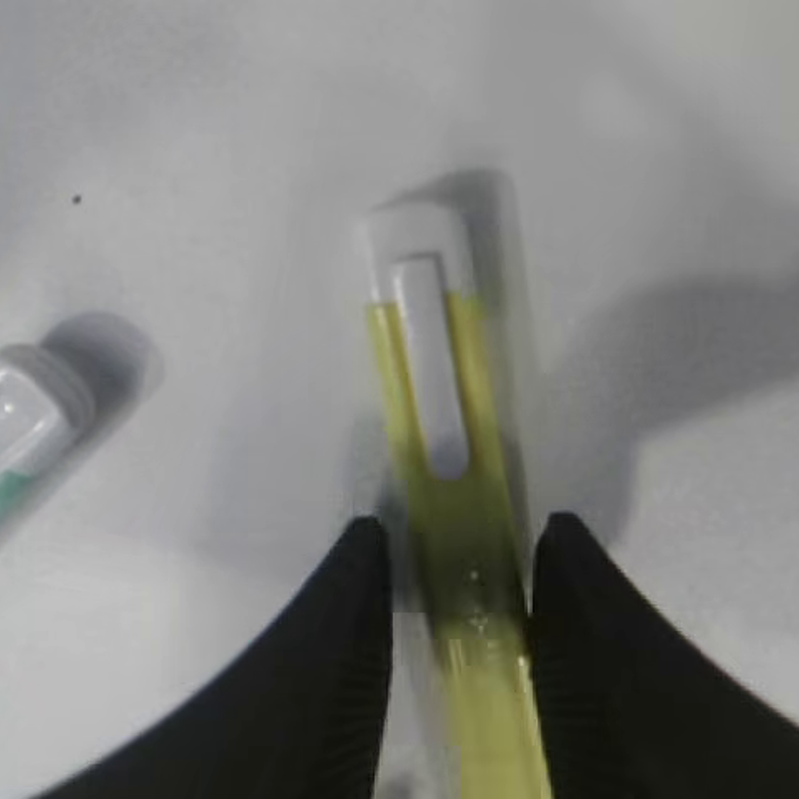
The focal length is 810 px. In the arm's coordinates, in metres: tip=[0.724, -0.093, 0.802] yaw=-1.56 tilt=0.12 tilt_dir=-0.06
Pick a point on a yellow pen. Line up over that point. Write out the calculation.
Yellow pen: at (456, 550)
Where the gripper would land: (455, 539)
Gap right in the image: about 0.000 m
Gap up in the image: about 0.001 m
Image right, in the arm's axes = (cos(yaw), sin(yaw)) = (cos(-1.56), sin(-1.56)) = (0.011, -1.000)
Image up, in the arm's axes = (-sin(yaw), cos(yaw)) = (1.000, 0.011)
Move = gap right * image right + gap up * image up = 0.000 * (0.011, -1.000) + 0.001 * (1.000, 0.011) = (0.001, 0.000) m
Target = tip + move = (0.724, -0.093) + (0.001, 0.000) = (0.725, -0.093) m
Length of the move = sqrt(0.001^2 + 0.000^2) = 0.001 m
Lined up before the move (within 0.02 m)? 0.001 < 0.02, so yes
